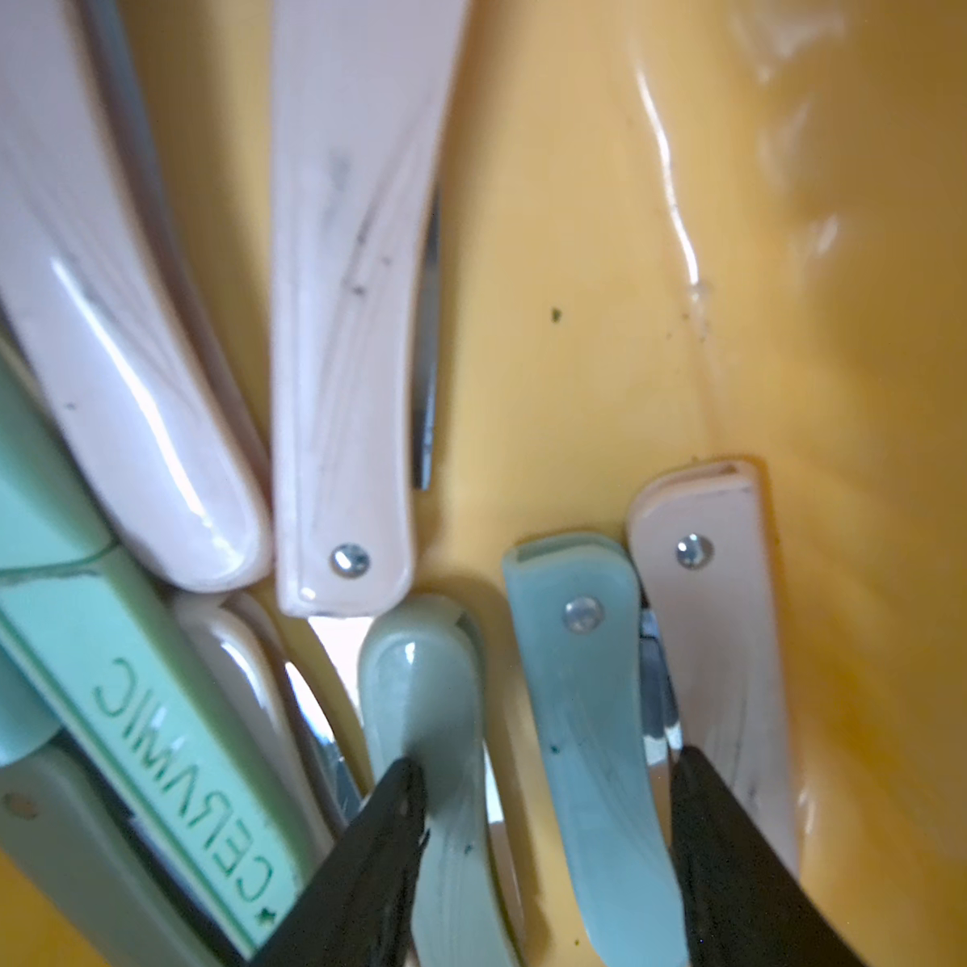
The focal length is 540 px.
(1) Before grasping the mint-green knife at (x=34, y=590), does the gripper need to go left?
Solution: Yes
